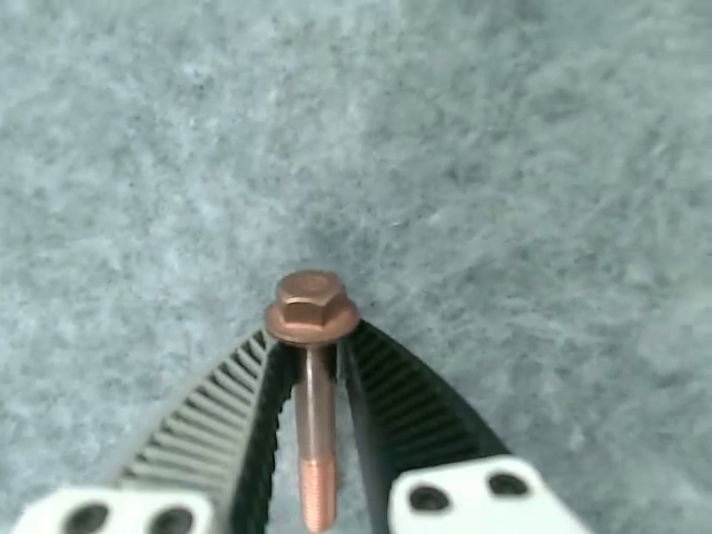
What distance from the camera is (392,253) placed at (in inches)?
5.06

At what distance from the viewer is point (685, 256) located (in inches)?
5.20

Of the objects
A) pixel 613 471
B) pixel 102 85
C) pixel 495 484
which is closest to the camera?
pixel 495 484

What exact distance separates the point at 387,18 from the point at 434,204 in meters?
0.045

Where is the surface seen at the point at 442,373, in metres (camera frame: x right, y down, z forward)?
(0.024, 0.028, 0.136)

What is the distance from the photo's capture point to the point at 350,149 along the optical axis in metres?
0.123

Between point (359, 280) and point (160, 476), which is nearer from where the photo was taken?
point (160, 476)

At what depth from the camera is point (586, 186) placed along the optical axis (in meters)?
0.127

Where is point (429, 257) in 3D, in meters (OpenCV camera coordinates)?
(0.020, -0.003, 0.129)

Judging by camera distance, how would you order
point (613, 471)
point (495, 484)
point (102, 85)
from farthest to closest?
point (613, 471) > point (102, 85) > point (495, 484)

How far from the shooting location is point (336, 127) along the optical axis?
0.122 metres

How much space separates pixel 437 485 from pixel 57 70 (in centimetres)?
12.0

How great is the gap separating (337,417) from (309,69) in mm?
89

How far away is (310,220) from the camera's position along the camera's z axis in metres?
0.126

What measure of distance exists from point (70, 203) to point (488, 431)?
0.108 meters

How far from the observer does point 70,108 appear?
0.118m

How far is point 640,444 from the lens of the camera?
5.61 inches

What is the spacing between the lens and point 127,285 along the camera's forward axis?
127 millimetres

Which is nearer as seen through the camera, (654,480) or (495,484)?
(495,484)

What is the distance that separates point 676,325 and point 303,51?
120 mm

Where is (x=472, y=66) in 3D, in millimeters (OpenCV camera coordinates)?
(28, -48, 121)
